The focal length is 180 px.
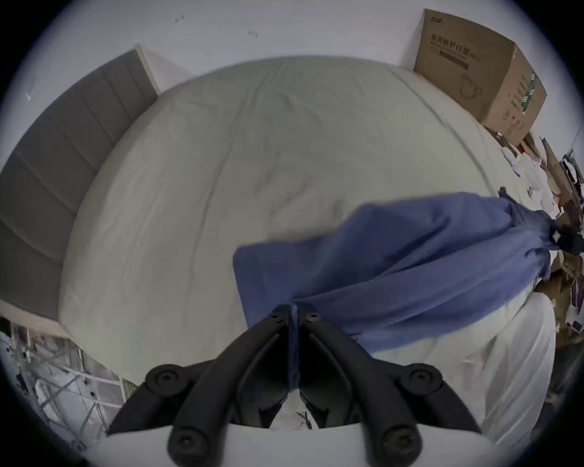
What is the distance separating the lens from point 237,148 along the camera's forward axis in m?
0.26

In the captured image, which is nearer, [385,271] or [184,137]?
[385,271]

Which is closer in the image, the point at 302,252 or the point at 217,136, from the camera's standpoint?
the point at 302,252

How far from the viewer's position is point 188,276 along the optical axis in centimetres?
17.7

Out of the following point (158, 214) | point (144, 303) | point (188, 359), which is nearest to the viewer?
point (188, 359)

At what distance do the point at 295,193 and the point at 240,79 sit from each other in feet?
1.85

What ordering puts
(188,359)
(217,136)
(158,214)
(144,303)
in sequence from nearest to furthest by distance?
(188,359), (144,303), (158,214), (217,136)

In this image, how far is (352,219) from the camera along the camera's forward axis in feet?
0.60

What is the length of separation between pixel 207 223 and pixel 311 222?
126 millimetres

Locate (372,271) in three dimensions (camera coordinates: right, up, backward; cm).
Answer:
(7.6, -3.6, -15.6)

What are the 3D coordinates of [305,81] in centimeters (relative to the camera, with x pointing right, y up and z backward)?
(3.8, 43.8, -39.2)

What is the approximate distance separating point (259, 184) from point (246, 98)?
0.31m

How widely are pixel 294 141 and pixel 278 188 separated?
0.10 metres

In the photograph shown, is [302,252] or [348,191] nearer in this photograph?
[302,252]

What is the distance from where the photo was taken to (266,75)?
441 millimetres

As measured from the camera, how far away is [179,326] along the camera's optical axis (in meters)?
0.15

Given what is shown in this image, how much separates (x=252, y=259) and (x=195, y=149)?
24.7 centimetres

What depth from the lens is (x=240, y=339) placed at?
0.232 ft

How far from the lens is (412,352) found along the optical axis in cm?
12.6

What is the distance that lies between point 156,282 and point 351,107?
18.27 inches

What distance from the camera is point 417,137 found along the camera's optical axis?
0.26 meters

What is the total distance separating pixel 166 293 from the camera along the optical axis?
16.9cm

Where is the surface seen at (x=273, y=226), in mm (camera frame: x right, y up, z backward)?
(-20, 8, -197)
